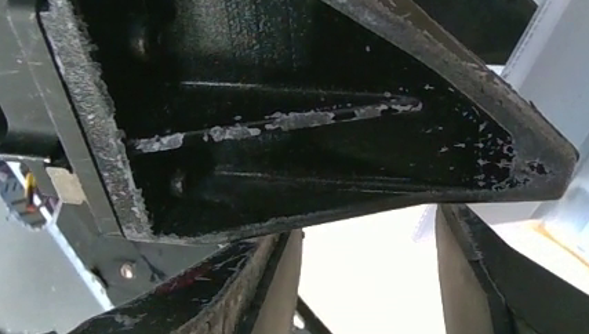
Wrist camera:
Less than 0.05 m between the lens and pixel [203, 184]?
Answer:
Nope.
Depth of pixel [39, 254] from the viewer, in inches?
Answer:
18.2
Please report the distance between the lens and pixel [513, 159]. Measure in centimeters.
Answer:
10.4
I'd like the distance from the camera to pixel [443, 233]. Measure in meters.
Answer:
0.124
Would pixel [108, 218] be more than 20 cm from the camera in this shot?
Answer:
Nope.
